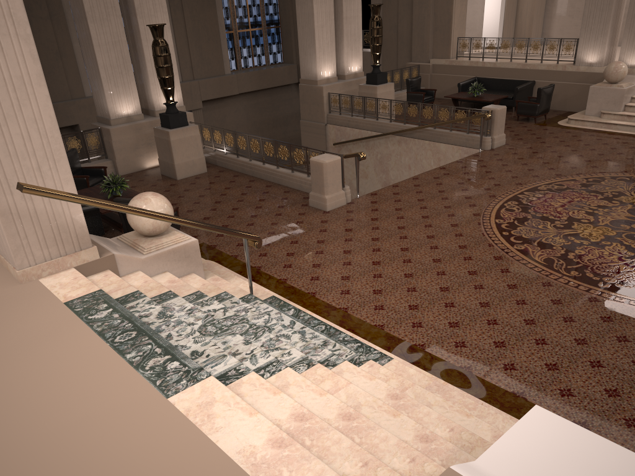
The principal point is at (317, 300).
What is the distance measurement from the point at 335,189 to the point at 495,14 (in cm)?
1435

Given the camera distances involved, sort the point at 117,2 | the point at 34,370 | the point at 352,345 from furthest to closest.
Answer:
the point at 117,2 > the point at 352,345 > the point at 34,370

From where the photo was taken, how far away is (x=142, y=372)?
3.67 metres

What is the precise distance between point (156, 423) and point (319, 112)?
42.9ft

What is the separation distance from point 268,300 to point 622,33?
18.2m

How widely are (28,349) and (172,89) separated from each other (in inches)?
313

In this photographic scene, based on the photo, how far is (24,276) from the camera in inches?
195

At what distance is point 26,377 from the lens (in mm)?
3700

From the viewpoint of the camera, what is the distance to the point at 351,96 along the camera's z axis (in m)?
14.0

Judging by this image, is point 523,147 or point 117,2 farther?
point 523,147

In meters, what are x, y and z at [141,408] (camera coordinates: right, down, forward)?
(-1.08, 0.66, 3.34)

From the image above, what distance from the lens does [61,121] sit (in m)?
16.6

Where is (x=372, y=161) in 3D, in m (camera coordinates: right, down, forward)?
(1.42, -3.60, 14.11)

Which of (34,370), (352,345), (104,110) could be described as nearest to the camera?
(34,370)

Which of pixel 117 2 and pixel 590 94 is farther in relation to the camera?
pixel 590 94

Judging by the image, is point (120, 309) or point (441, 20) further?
point (441, 20)

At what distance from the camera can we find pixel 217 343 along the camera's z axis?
4.42 meters

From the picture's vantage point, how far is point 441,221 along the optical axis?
27.1 ft

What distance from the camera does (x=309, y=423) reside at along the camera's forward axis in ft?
11.0

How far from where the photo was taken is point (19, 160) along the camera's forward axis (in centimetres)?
465

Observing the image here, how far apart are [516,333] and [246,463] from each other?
3600mm

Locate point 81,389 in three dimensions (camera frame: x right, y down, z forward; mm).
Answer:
(-1532, 577, 3548)

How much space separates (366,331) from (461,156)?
7731mm
